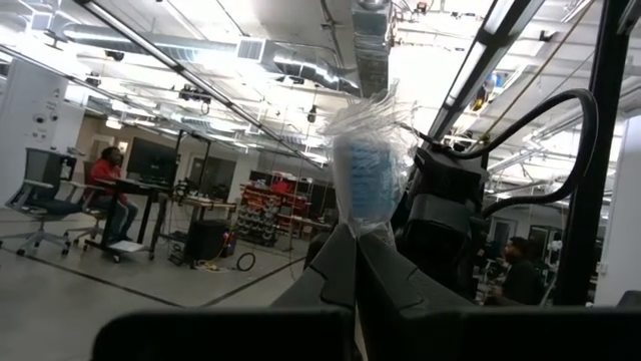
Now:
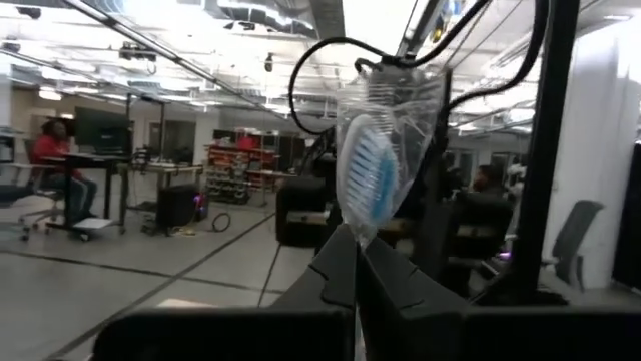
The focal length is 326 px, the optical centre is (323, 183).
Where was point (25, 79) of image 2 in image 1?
[96, 109]
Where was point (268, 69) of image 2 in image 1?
[311, 120]
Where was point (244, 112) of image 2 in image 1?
[283, 157]
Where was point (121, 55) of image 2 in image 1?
[181, 96]
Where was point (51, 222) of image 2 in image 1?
[90, 240]
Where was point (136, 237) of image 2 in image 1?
[163, 265]
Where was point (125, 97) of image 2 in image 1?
[177, 133]
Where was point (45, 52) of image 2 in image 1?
[119, 88]
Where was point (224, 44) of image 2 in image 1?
[273, 94]
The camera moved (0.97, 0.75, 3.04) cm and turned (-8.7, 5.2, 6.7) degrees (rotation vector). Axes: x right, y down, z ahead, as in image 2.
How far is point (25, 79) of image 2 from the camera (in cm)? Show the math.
In image 1: (96, 109)
Lens distortion: small
Without the rotation = (96, 109) rotated by (8.7, -5.2, -6.7) degrees = (26, 80)
Shift in x = 26 - 25 = 1 px, too small to triangulate
Estimated depth: about 472.0 cm
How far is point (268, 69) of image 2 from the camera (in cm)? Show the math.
In image 1: (311, 120)
Lens distortion: small
Without the rotation = (311, 120) rotated by (8.7, -5.2, -6.7) degrees = (269, 70)
Shift in x = 269 - 268 = 1 px, too small to triangulate
Estimated depth: about 500.2 cm
